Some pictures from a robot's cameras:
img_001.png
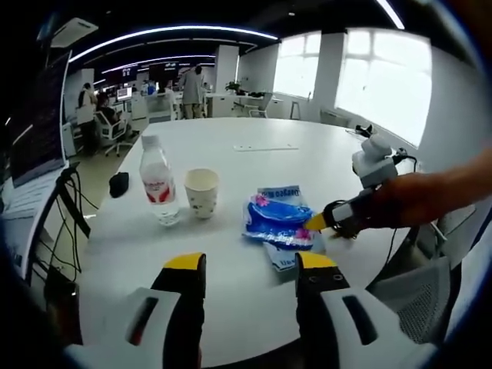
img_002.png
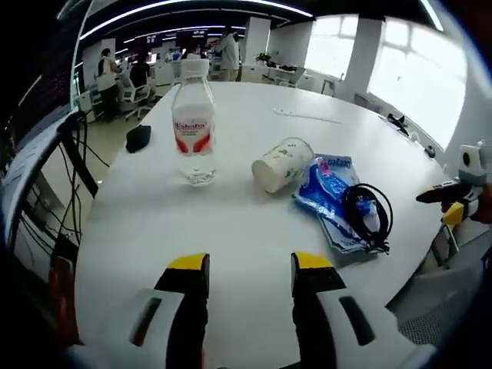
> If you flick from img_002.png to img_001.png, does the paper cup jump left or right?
left
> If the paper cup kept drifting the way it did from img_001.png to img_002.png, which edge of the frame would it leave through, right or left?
right
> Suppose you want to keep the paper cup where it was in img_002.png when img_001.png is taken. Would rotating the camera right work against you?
yes
